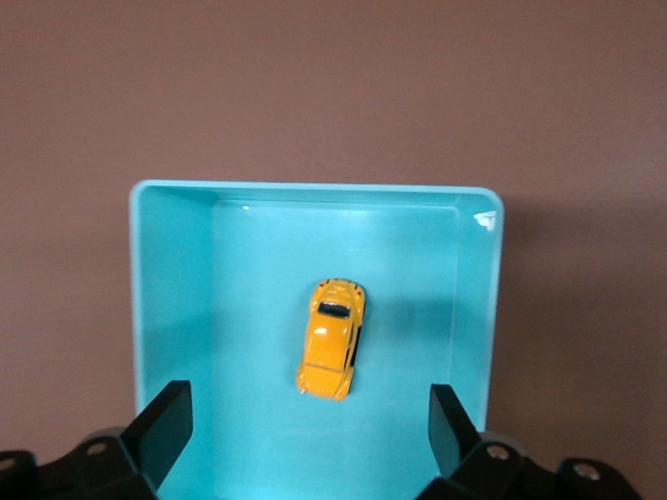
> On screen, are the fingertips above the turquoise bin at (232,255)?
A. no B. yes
A.
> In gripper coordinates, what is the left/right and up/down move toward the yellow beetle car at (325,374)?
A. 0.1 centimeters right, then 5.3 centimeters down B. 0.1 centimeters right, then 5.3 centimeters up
A.
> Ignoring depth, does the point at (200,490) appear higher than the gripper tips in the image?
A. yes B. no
B.
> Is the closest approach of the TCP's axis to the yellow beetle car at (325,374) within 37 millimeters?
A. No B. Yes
A.
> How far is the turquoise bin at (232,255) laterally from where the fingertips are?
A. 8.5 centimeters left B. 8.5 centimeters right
A.
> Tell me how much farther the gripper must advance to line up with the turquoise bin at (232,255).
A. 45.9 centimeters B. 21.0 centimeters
B.
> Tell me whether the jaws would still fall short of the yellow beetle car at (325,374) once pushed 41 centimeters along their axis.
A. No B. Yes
A.
